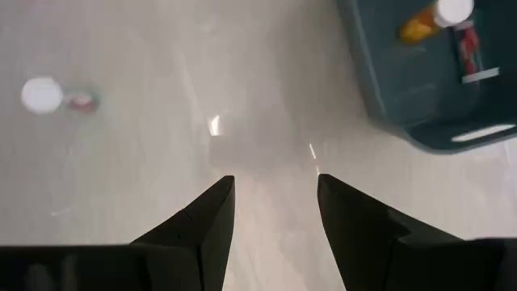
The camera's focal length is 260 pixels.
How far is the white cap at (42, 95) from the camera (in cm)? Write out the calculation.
True size: about 2.7 cm
Edges: (42, 78), (42, 113)
Size in pixels = 113 - 78 = 35 px
Depth = focal length * true size / size in pixels = 260 * 2.7 / 35 = 20.1 cm
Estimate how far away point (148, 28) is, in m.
0.257
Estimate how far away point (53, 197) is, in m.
0.269
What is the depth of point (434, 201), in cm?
27.0
